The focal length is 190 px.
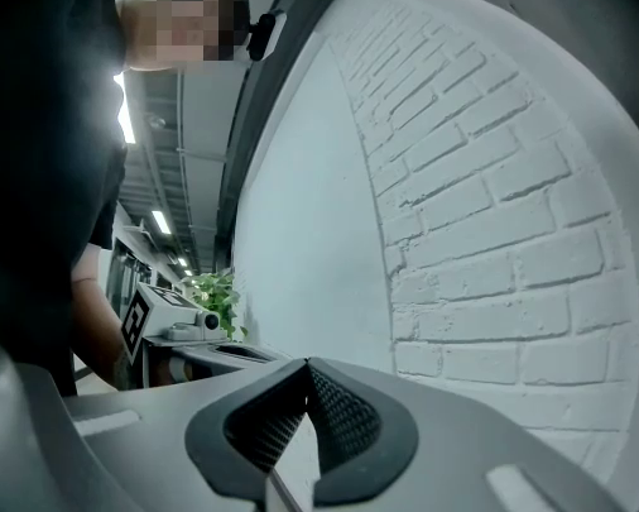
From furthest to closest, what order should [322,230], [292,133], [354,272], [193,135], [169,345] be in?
[193,135]
[292,133]
[322,230]
[354,272]
[169,345]

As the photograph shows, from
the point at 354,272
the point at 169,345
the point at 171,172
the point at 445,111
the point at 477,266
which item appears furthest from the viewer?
the point at 171,172

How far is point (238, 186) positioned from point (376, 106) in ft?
9.902

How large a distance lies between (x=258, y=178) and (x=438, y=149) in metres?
1.732

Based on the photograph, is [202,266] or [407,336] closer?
[407,336]

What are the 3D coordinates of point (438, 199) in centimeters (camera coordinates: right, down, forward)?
(20.7, -10.1, 29.8)

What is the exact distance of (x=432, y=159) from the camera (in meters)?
0.307

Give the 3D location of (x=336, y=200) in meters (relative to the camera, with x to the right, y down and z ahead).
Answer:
(0.052, -0.168, 0.566)

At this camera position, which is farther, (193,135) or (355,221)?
(193,135)

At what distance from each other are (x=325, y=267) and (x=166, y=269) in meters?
6.820

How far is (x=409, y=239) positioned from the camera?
34.6cm

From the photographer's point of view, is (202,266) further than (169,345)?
Yes

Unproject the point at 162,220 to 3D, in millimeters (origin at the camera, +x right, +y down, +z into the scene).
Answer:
(-3393, -818, 3413)

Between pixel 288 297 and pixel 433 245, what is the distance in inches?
25.42

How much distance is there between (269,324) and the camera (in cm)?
102.8

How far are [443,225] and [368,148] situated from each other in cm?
29.3

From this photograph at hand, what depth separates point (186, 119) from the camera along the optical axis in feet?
4.779

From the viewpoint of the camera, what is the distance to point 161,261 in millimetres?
4995

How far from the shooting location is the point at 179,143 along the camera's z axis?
1.701 metres

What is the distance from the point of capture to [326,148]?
0.642m

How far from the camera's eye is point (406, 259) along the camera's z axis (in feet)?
1.145

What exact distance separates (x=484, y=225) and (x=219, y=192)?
321.1 centimetres

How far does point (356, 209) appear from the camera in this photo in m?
0.483
